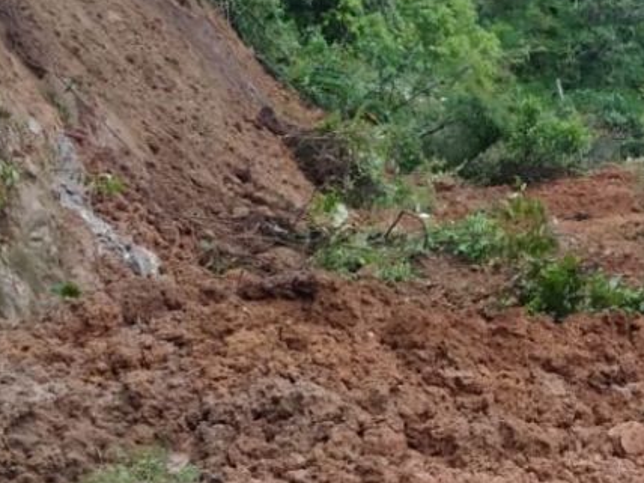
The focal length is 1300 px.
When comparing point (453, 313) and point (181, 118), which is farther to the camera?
point (181, 118)

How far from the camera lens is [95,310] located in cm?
631

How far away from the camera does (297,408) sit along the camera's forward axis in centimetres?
535

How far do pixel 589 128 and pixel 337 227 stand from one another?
14.0m

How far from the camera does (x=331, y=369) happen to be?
18.8 ft

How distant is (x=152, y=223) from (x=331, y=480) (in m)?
3.62

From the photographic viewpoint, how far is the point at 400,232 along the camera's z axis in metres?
10.1

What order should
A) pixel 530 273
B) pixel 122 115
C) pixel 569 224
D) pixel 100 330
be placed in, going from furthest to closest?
1. pixel 569 224
2. pixel 122 115
3. pixel 530 273
4. pixel 100 330

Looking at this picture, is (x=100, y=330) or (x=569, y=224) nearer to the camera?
(x=100, y=330)

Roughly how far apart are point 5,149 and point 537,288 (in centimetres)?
310

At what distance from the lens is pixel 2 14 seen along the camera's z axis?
8753 millimetres

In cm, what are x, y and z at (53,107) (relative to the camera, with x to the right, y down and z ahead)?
(-160, -81, 825)

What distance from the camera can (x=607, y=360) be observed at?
6338 mm

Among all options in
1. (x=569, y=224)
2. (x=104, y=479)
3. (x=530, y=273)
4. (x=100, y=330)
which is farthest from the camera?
(x=569, y=224)

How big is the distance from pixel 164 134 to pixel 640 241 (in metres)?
4.71

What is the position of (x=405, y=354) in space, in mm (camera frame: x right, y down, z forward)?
(394, 529, 6123)

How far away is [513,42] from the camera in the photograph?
3073cm

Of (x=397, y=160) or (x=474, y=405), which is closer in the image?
(x=474, y=405)

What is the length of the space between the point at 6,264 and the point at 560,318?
3193 millimetres

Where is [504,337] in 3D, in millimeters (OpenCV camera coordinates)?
(919, 487, 6514)

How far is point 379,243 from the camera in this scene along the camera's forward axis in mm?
9379

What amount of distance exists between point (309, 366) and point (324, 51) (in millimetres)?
11892

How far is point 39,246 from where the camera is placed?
6.62 m
